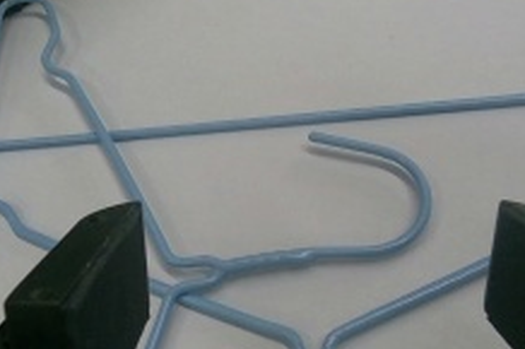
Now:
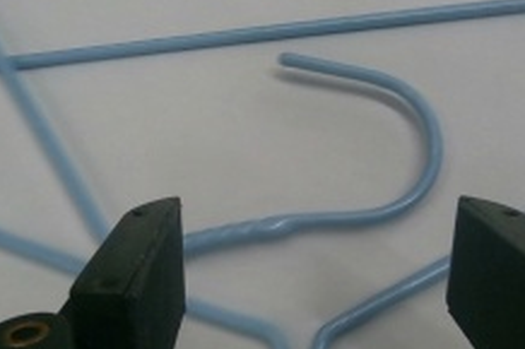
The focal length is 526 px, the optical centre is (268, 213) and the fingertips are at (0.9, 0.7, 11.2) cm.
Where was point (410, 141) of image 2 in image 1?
[407, 198]
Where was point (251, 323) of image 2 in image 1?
[275, 328]
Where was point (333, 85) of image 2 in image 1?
[349, 156]
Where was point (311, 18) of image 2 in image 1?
[334, 108]
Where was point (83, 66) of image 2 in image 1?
[161, 140]
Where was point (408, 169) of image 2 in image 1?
[405, 218]
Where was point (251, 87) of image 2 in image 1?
[286, 158]
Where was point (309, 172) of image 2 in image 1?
[328, 218]
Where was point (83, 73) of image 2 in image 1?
[161, 145]
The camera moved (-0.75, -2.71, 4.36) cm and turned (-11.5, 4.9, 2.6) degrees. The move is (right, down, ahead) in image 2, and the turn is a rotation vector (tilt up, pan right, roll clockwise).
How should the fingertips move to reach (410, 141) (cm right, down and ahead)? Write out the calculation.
Match in image 1: (407, 198)
Lens distortion: small
Corrected for the turn = (407, 198) rotated by (11.5, -4.9, -2.6) degrees = (360, 86)
Disparity in y = 86 - 141 = -55 px
Pixels from centre = 86 - 213 = -127 px
Depth = (focal length * move down - pixels from centre * move ahead) / disparity = (526 * (-2.71) - (-127) * 4.36) / (-55) = (-1425.46 - (-553.72)) / (-55) = -871.74 / (-55) = 15.8 cm
Right of the camera = (x - centre x) * depth / focal length = (410 - 268) * 15.8 / 526 = 4.3 cm
Down from the camera = (y - centre y) * depth / focal length = (141 - 213) * 15.8 / 526 = -2.2 cm
Offset = (right, down, depth) - fingertips = (4.3, -2.2, 15.8) - (0.9, 0.7, 11.2) = (3.4, -2.9, 4.6) cm
Is that point where the fingertips would close? no
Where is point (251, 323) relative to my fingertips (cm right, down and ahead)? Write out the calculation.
Match in image 1: (275, 328)
Lens distortion: small
Corrected for the turn = (275, 328) rotated by (11.5, -4.9, -2.6) degrees = (233, 221)
Disparity in y = 221 - 323 = -102 px
Pixels from centre = 221 - 213 = 8 px
Depth = (focal length * move down - pixels from centre * move ahead) / disparity = (526 * (-2.71) - 8 * 4.36) / (-102) = (-1425.46 - 34.88) / (-102) = -1460.34 / (-102) = 14.3 cm
Right of the camera = (x - centre x) * depth / focal length = (251 - 268) * 14.3 / 526 = -0.5 cm
Down from the camera = (y - centre y) * depth / focal length = (323 - 213) * 14.3 / 526 = 3.0 cm
Offset = (right, down, depth) - fingertips = (-0.5, 3.0, 14.3) - (0.9, 0.7, 11.2) = (-1.4, 2.3, 3.1) cm
Is that point where the fingertips would close? no
